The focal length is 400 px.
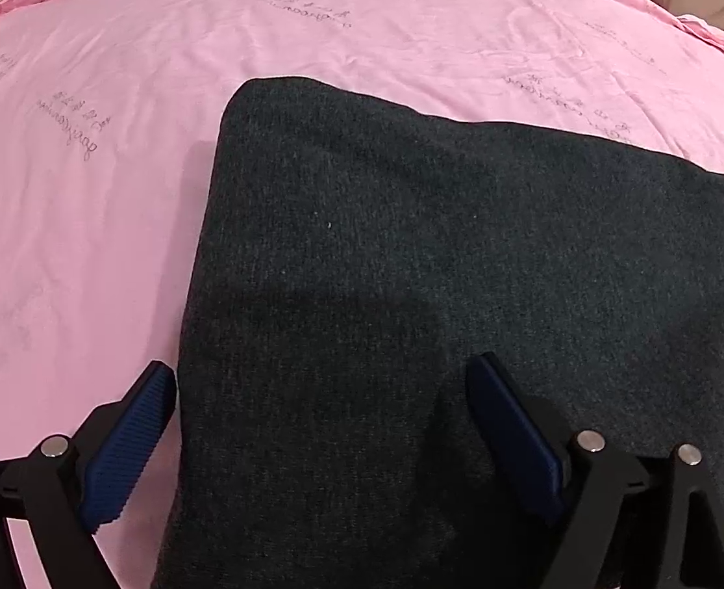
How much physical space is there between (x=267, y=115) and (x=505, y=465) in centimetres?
15.8

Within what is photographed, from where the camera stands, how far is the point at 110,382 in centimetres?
12.8

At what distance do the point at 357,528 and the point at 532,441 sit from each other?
0.172 feet

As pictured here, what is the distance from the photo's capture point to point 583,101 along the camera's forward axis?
0.775 feet

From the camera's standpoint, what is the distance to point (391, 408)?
115 mm

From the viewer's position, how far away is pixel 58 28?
27.3 centimetres

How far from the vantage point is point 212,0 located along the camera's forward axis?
281mm

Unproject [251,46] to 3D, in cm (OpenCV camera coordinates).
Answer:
(-7.6, -17.6, 23.8)

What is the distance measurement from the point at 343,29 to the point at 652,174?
23.7cm

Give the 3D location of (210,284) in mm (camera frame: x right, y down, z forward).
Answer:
(-51, -3, 127)

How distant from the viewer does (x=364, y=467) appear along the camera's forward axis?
0.349 feet

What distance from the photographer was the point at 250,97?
0.164 meters

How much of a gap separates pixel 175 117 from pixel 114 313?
125mm

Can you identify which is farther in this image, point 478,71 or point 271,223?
point 478,71

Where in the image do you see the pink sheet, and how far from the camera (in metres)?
(323, 21), 0.261 metres

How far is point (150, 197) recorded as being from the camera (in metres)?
0.169

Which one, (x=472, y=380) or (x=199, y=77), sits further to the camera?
(x=199, y=77)

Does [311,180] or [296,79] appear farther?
[296,79]
